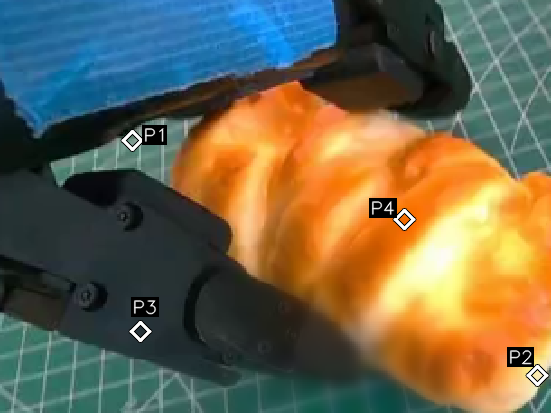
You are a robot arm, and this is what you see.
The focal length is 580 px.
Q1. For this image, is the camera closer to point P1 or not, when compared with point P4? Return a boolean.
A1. false

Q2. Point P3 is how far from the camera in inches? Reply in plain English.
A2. Roughly 3.4 inches from the viewpoint.

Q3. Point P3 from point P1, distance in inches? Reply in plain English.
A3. Best guess: 6.1 inches.

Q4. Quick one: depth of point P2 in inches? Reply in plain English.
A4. Maybe 4.3 inches.

